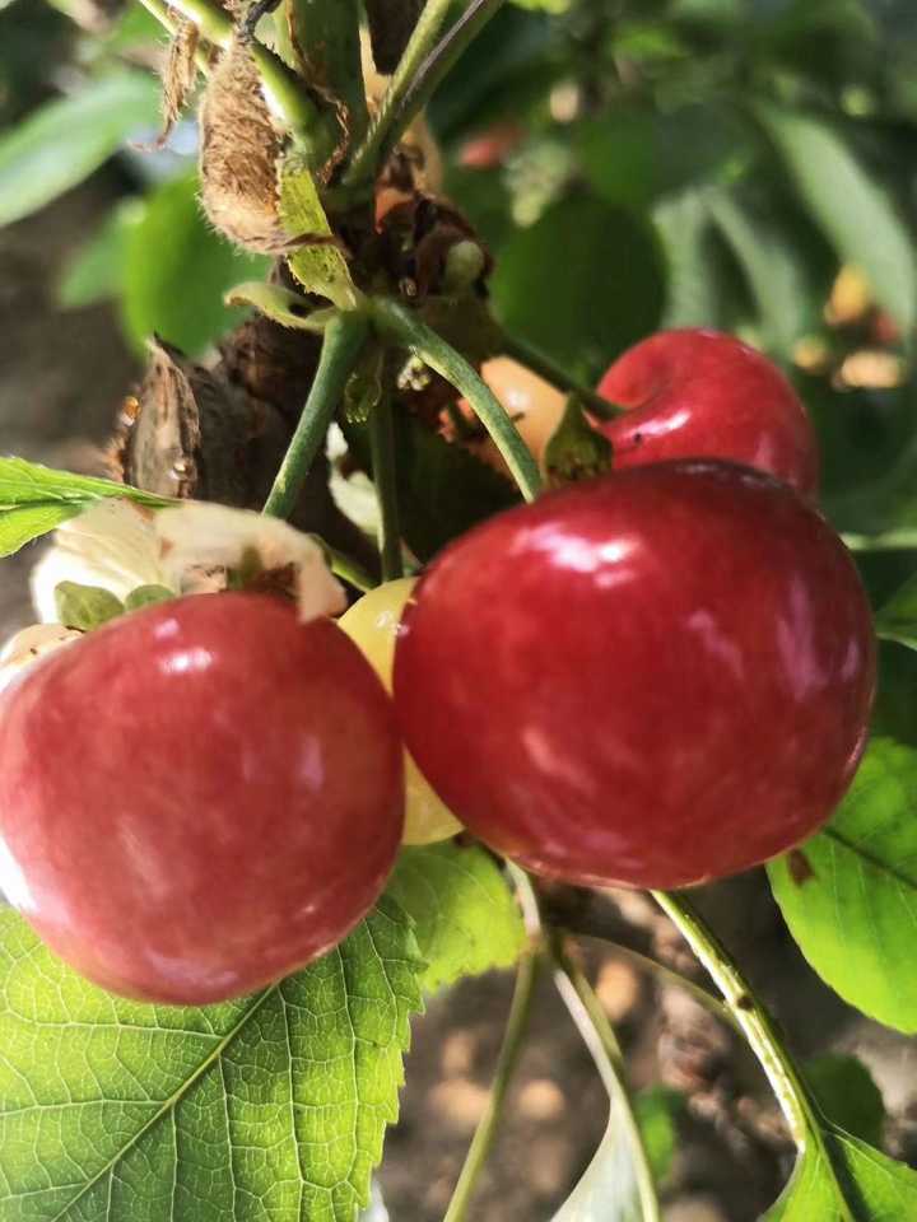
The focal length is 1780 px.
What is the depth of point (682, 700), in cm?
7.9
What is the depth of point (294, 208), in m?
0.093
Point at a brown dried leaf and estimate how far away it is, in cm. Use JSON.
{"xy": [178, 77], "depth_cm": 10.2}
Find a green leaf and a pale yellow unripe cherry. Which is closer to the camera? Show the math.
Green leaf: pixel (581, 284), depth ≈ 17.2 cm
Pale yellow unripe cherry: pixel (381, 657), depth ≈ 9.4 cm
Depths: 9.4 < 17.2
Closer to the camera: pale yellow unripe cherry
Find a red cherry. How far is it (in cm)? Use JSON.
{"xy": [639, 676], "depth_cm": 7.9}
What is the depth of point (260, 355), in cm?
11.3
